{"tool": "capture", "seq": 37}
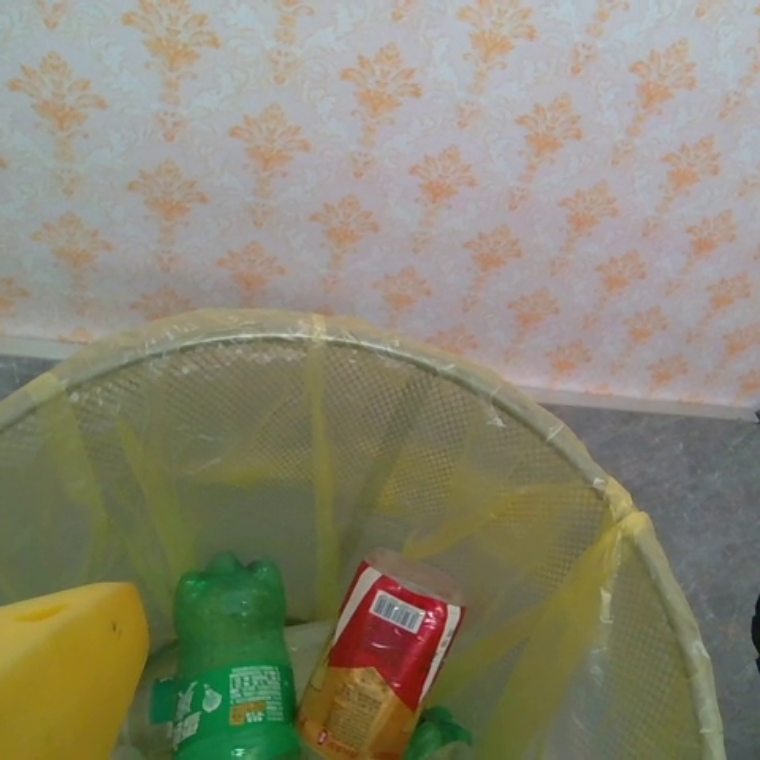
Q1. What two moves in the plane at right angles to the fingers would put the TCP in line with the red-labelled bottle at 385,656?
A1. left 3 cm and down 17 cm

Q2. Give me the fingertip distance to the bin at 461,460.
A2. 20 cm

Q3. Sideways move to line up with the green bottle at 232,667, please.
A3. left 11 cm

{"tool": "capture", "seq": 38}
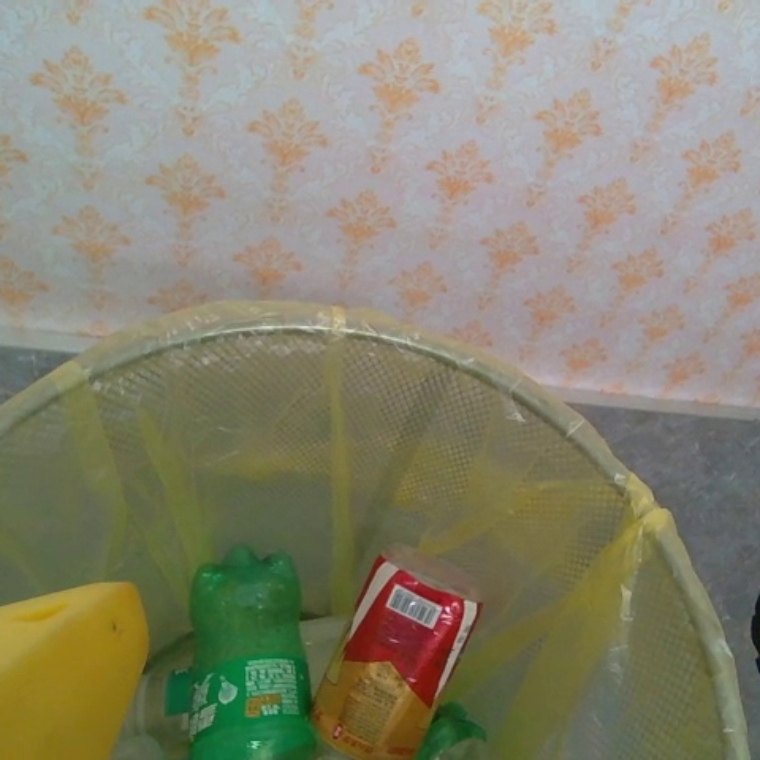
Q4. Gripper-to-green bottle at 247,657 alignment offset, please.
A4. left 10 cm and down 19 cm

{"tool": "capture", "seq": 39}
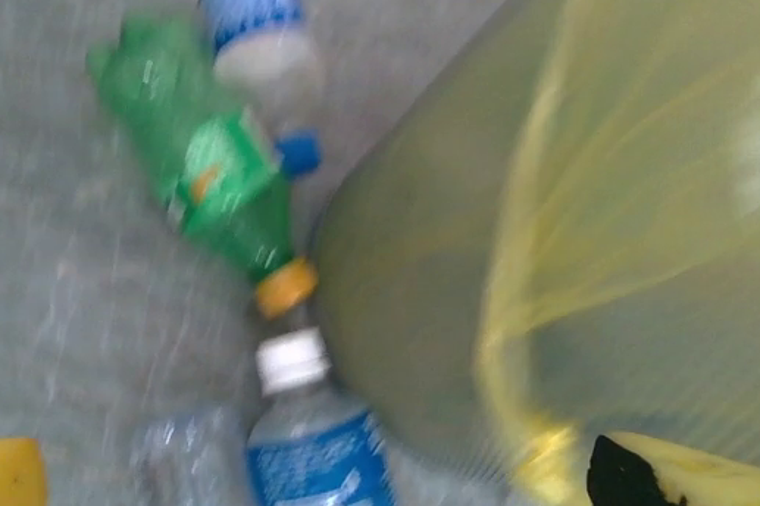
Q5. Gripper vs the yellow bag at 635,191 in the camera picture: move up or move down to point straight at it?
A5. up

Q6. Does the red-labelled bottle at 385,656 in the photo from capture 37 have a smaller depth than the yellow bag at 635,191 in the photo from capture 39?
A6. no

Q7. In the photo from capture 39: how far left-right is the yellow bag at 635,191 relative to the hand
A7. right 7 cm

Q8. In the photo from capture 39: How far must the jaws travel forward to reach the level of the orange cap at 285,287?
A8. 18 cm

